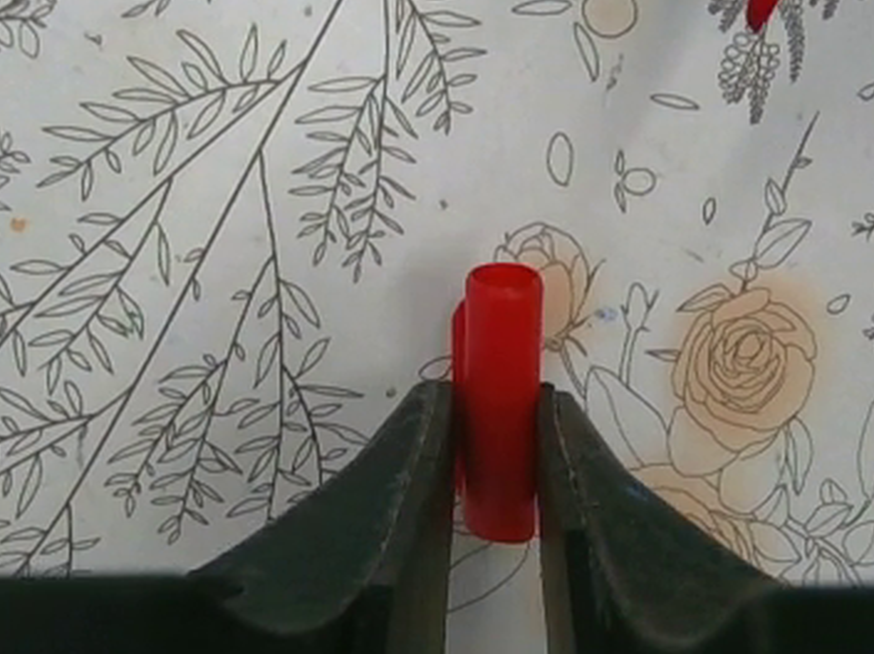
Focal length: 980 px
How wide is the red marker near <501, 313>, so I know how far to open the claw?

0.011 meters.

